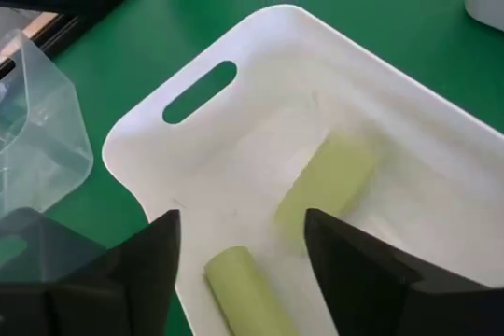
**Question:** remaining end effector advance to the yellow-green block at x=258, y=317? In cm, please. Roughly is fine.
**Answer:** Approx. 2 cm

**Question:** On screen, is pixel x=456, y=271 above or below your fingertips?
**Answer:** Below

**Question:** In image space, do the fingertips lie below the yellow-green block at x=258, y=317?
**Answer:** No

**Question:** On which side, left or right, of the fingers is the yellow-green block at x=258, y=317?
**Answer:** Right

